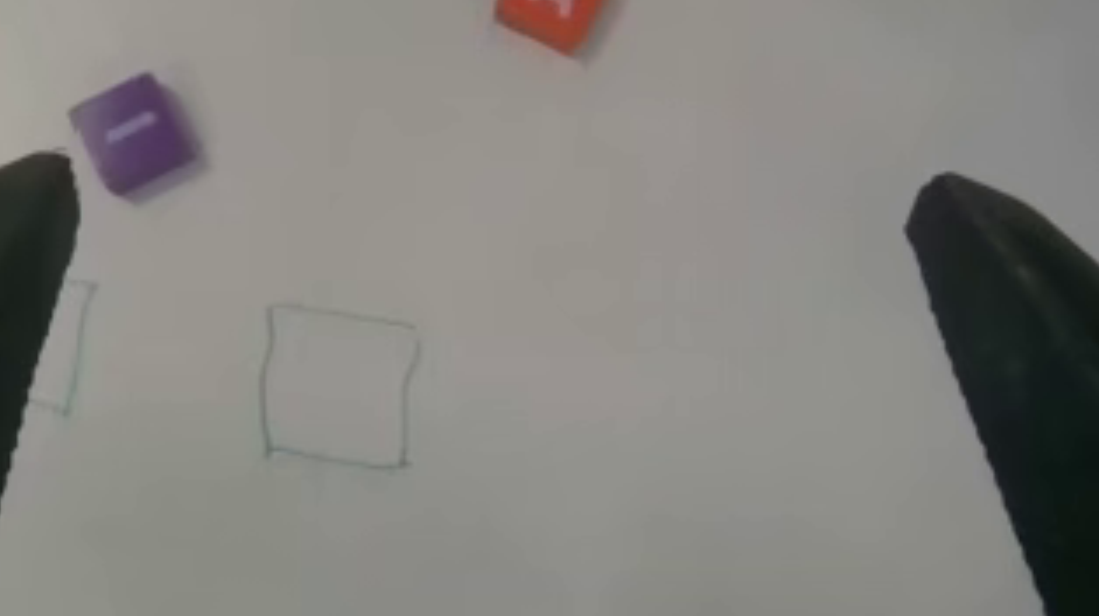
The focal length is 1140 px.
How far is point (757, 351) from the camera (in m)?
0.375
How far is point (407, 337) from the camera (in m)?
0.377
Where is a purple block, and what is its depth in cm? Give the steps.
Pixel: (127, 127)
Opposite edges: (110, 89), (155, 180)
Apparent size = √((155 − 110)² + (180 − 89)²) = 102 px
Actual size ≈ 3.3 cm
Depth = focal length × actual size / apparent size = 1140 × 3.3 / 102 = 36.9 cm
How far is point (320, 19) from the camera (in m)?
0.393
